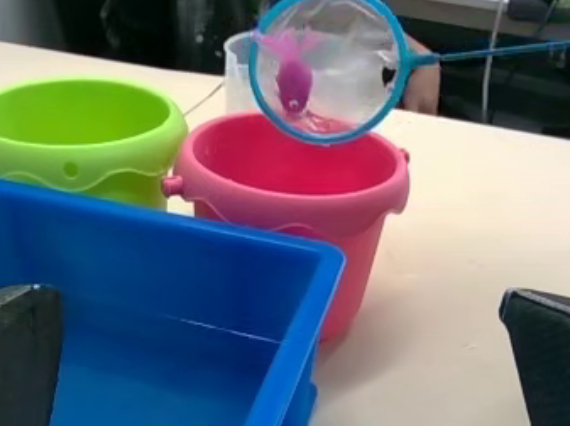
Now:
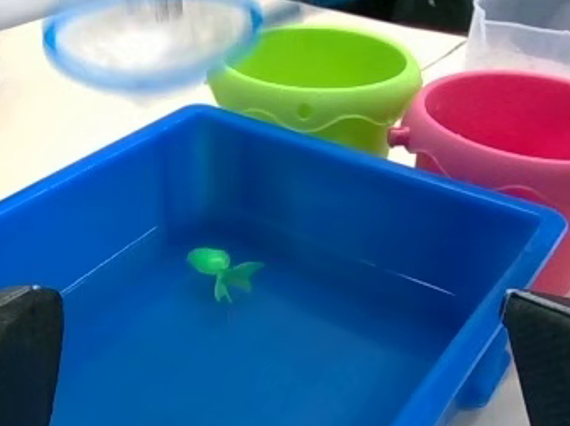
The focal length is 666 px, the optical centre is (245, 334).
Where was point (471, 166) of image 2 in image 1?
[246, 209]
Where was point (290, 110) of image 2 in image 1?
[55, 170]
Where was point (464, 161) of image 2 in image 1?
[239, 205]
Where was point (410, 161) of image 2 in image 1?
[188, 210]
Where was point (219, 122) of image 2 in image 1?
out of view
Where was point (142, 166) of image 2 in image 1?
out of view
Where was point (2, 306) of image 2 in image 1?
on the gripper
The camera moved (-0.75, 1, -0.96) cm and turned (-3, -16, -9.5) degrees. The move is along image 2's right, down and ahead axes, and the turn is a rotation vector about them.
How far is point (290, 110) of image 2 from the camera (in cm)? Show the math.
Match in image 1: (55, 170)
Lens distortion: small
With the camera's turn undone = (55, 170) rotated by (3, 16, 9.5) degrees = (275, 125)
Parallax in x = 275 − 290 = -15 px
Pixels from centre = 275 − 245 = 30 px
Depth = (focal length × move right − pixels from centre × move ahead) ÷ parallax = (666 × (-0.75) − 30 × (-0.96)) ÷ (-15) = (-499.5 − (-28.8)) ÷ (-15) = -470.7 ÷ (-15) = 31.4 cm
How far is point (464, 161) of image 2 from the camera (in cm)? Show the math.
Match in image 1: (239, 205)
Lens distortion: small
With the camera's turn undone = (239, 205) rotated by (3, 16, 9.5) degrees = (456, 179)
Parallax in y = 179 − 161 = 18 px
Pixels from centre = 179 − 334 = -155 px
Depth = (focal length × move down − pixels from centre × move ahead) ÷ parallax = (666 × 1 − (-155) × (-0.96)) ÷ 18 = (666 − 148.8) ÷ 18 = 517.2 ÷ 18 = 28.7 cm
